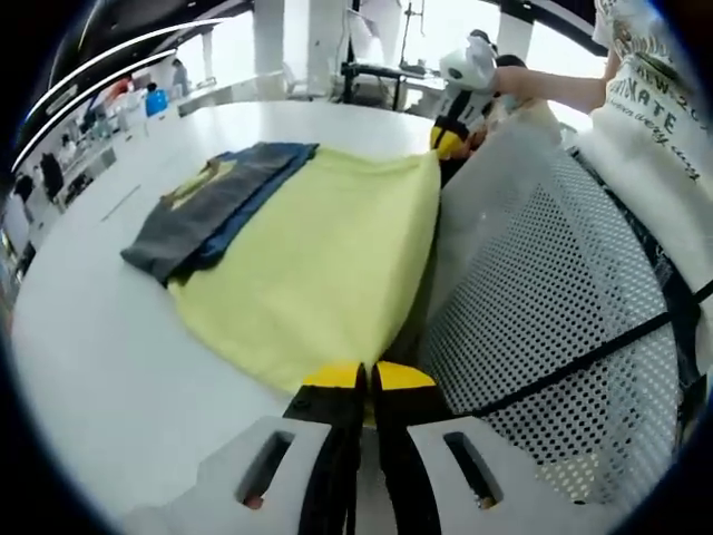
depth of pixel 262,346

16.6 centimeters, roughly.

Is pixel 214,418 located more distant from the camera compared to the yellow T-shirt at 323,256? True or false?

False.

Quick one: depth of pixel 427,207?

19.2 centimeters.

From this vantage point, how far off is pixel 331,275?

Pixel 331,275 sits about 21.4 centimeters away.

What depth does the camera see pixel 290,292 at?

Roughly 19.7 centimeters from the viewpoint.

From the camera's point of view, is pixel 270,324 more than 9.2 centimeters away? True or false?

True.

